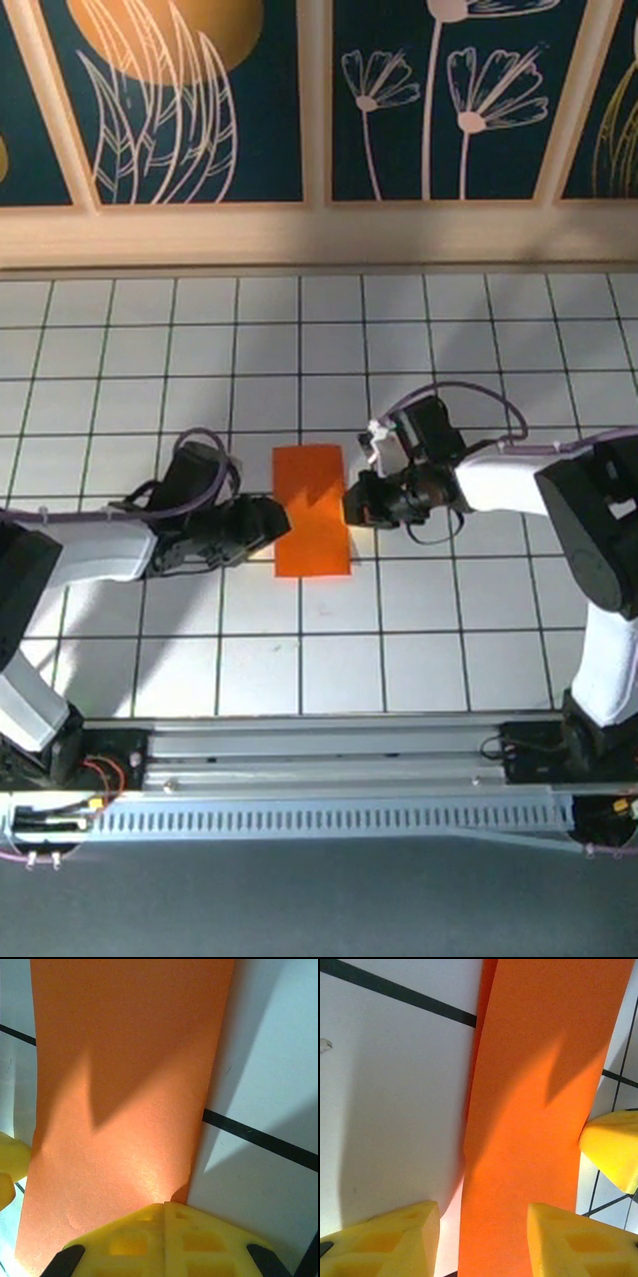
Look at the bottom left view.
**Not the pixel distance, the real one: how far is the point at column 256, row 1168 from the orange paper seen at column 126, row 1091? Reply in plain English.**
Straight-line distance, the point at column 256, row 1168 to the orange paper seen at column 126, row 1091: 51 millimetres.

**Order the point at column 266, row 1228 and the orange paper seen at column 126, row 1091 by distance to the camera: which is closest? Answer in a sentence.**
When the point at column 266, row 1228 and the orange paper seen at column 126, row 1091 are compared by distance to the camera, the closer is the point at column 266, row 1228.

**From the camera, how far is the point at column 107, row 1013? Answer in a sentence.**
Seen from the camera, the point at column 107, row 1013 lies at a depth of 96 millimetres.

**What depth does the camera see the point at column 256, row 1168 at? Answer in a sentence.**
From the viewpoint of this photo, the point at column 256, row 1168 is 72 millimetres away.

**What's the depth of the point at column 276, row 1174 in this frame? Answer in a sentence.**
The point at column 276, row 1174 sits 69 millimetres from the camera.

**Judging by depth only, is the point at column 61, row 1111 nearer to the viewer than the point at column 283, row 982? Write 1 for yes and 0 for no.**
0

**Give the depth of the point at column 205, row 1024 relative to the camera. Answer in a sentence.**
From the viewpoint of this photo, the point at column 205, row 1024 is 73 millimetres away.

